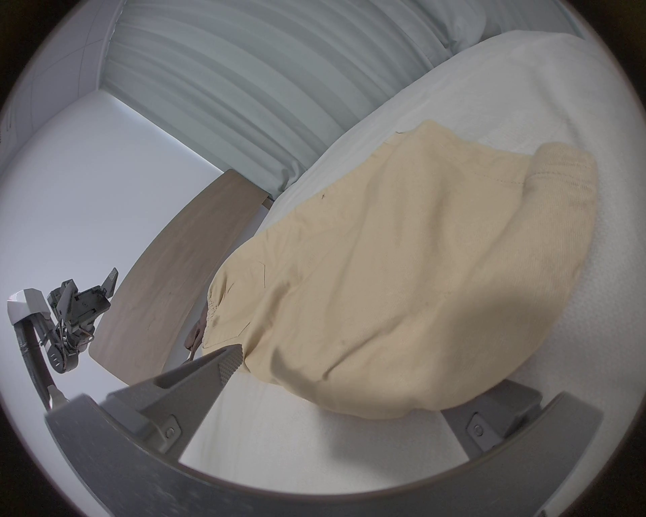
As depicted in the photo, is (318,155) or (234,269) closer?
(234,269)

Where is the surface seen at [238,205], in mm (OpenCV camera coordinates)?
(-595, -383, 1146)

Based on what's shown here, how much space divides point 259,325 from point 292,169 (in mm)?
1240

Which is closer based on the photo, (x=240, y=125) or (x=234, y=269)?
(x=234, y=269)

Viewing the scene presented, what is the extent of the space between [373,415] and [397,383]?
19 mm

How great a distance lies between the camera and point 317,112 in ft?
2.734

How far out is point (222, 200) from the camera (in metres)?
1.076

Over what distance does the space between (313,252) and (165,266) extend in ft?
3.286

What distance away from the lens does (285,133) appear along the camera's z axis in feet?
3.164

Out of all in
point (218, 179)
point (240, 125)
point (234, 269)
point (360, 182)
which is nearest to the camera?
point (360, 182)

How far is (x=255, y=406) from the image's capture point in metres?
0.123

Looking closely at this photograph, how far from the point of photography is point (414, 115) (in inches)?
9.61

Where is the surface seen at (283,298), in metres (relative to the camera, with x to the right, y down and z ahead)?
(-0.034, 0.035, 0.154)

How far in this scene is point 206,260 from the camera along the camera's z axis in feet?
2.926

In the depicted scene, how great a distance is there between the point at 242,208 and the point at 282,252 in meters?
1.104

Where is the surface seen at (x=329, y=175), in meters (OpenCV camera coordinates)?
(0.019, -0.224, 0.441)

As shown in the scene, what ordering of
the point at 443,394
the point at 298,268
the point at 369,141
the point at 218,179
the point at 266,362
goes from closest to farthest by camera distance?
1. the point at 443,394
2. the point at 266,362
3. the point at 298,268
4. the point at 369,141
5. the point at 218,179

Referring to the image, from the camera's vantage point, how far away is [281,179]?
3.933 ft

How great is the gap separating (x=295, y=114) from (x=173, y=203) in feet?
3.136

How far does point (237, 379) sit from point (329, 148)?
110.2 cm

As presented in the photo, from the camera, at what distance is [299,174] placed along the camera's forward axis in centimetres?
117.2

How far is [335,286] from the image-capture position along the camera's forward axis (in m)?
0.110

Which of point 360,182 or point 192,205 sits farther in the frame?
point 192,205
